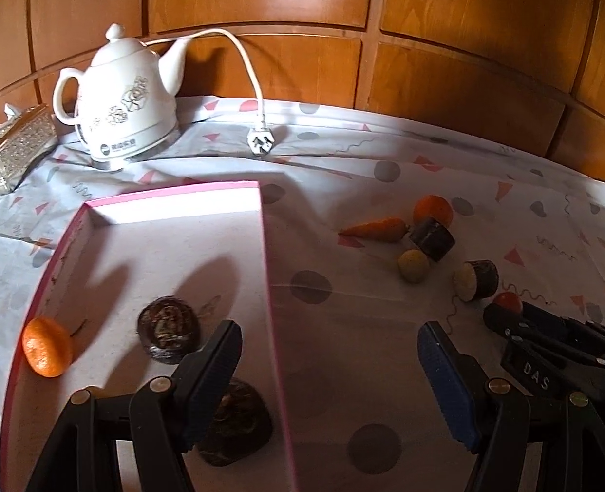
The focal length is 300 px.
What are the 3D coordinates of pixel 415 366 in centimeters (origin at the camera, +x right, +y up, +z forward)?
(7.3, -8.0, 17.4)

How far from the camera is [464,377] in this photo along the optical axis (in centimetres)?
7.1

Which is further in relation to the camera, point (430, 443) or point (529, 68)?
point (529, 68)

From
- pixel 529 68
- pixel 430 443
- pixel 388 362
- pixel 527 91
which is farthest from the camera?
pixel 527 91

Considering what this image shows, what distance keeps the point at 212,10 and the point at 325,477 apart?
558 millimetres

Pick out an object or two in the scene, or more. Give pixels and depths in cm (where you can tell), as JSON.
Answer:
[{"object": "white electric kettle", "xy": [127, 99], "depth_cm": 29.6}, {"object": "silver tissue box", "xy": [15, 150]}, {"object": "tangerine", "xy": [47, 346]}, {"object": "wooden panelled wall", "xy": [380, 1], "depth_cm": 31.5}, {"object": "pink-rimmed white tray", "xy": [260, 274], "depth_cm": 22.2}]

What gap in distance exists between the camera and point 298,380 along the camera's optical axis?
16.6cm

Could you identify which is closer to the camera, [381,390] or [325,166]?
[381,390]

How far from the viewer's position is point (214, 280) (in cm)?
21.6

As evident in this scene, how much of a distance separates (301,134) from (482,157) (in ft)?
0.94

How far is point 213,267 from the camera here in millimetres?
224

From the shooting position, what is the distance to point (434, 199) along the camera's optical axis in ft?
0.85

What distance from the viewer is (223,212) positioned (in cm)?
27.1

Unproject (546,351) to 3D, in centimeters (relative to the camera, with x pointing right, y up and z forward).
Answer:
(14.0, -6.3, 12.2)

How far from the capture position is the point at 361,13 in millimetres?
331

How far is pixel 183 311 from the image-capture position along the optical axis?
17.0 centimetres

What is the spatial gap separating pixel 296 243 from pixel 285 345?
0.306 ft

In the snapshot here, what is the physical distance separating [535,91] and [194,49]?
0.58 metres
